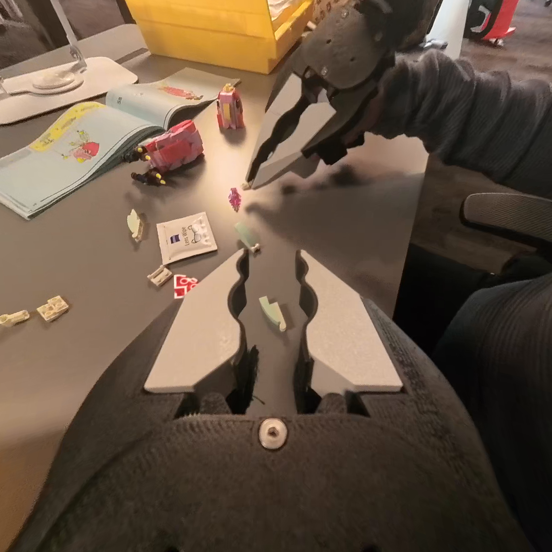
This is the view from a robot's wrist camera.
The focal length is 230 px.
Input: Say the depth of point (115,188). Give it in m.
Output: 0.264 m
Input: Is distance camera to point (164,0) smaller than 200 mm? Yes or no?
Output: No
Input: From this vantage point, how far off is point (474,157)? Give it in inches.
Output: 9.3 in
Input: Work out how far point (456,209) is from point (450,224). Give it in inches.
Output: 4.9 in
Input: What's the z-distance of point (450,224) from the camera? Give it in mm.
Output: 1141 mm
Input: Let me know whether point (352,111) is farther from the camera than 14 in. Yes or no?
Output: No
